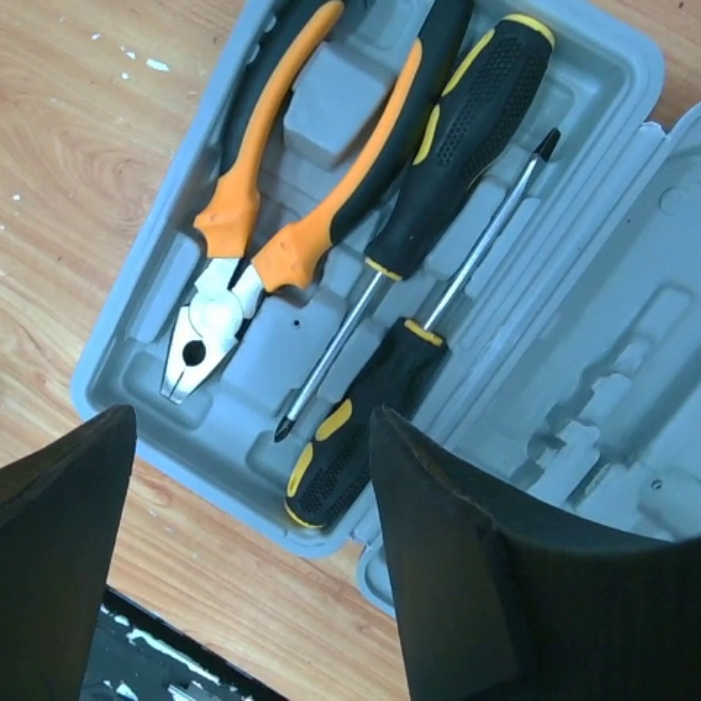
**With pixel x growing to the right, is the x of the pliers at pixel (212, 322) minus the x of the black-and-yellow screwdriver at pixel (488, 98) positive or negative?**
negative

**Scanning the photo from top to bottom, which of the pliers at pixel (212, 322) or the black-and-yellow screwdriver at pixel (488, 98) would you reach last?**
the pliers

**Should someone behind the camera, looking the same way, grab the black-and-yellow screwdriver at pixel (488, 98) with their left or right hand to avoid reaching across their body?**
right

**Suppose the pliers at pixel (212, 322) and a cup placed at the exact middle of the image trade positions. Which way does the pliers at pixel (212, 322) travel, right or left?**
right

**If the robot must leave behind whichever item appears nearer the bottom of the photo, which of the black-and-yellow screwdriver at pixel (488, 98) or the pliers at pixel (212, 322) does it take?**
the black-and-yellow screwdriver

